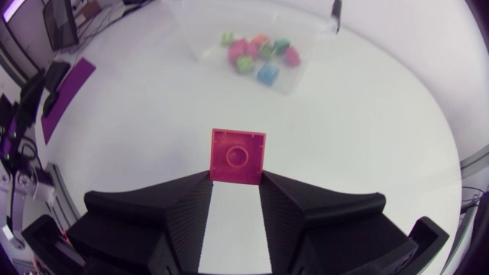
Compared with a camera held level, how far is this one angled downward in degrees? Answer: 68
